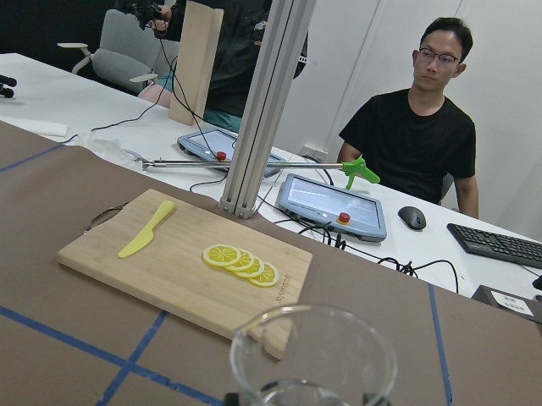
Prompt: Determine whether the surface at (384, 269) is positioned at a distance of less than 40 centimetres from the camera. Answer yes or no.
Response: No.

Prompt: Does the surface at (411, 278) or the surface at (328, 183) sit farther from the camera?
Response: The surface at (328, 183).

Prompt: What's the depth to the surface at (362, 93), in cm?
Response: About 248.1 centimetres.

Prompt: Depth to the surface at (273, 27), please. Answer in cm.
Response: About 60.5 centimetres.

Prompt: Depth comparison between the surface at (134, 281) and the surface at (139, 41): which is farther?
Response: The surface at (139, 41).

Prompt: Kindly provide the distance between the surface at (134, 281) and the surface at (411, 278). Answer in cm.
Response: About 50.6 centimetres.

